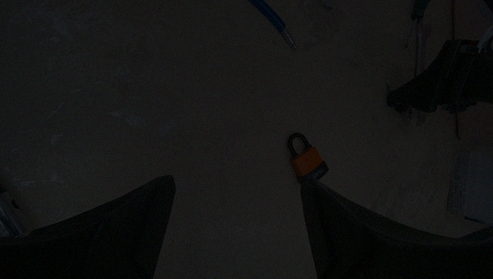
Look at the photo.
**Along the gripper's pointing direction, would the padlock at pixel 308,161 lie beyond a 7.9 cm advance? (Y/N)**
Y.

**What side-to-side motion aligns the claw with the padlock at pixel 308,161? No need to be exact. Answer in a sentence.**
The TCP must translate sideways to align with the padlock at pixel 308,161, by 9 cm right.

